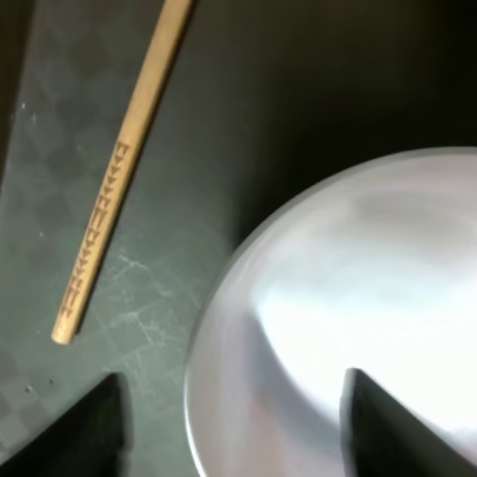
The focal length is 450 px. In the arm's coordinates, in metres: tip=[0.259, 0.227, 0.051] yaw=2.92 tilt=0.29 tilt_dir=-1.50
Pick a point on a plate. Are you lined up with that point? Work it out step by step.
Plate: pixel (459, 270)
Where the gripper would land: (238, 342)
Offset right in the picture ≈ 0.066 m
Offset up in the picture ≈ 0.021 m
Picture right, in the arm's axes = (cos(yaw), sin(yaw)) = (cos(2.92), sin(2.92)) = (-0.976, 0.220)
Picture up, in the arm's axes = (-sin(yaw), cos(yaw)) = (-0.220, -0.976)
Move = offset right · picture right + offset up · picture up = 0.066 · (-0.976, 0.220) + 0.021 · (-0.220, -0.976) = (-0.069, -0.006) m
Goal = tip + move = (0.259, 0.227) + (-0.069, -0.006) = (0.190, 0.221) m
Distance to move = √((-0.069)² + (-0.006)²) = 0.069 m
Lined up (within 0.02 m)? 0.069 ≥ 0.02, so no
